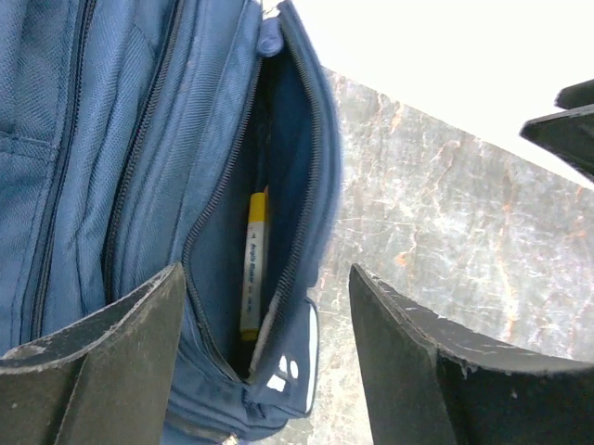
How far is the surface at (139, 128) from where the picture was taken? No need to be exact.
15 centimetres.
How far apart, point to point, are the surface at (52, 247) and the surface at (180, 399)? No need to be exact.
9 centimetres.
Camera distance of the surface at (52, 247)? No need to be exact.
14 centimetres.
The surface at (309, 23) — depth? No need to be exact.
72 centimetres.
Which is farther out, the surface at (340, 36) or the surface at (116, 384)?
The surface at (340, 36).
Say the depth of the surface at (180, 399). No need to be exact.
17 centimetres.
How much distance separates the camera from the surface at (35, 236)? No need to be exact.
15 centimetres.
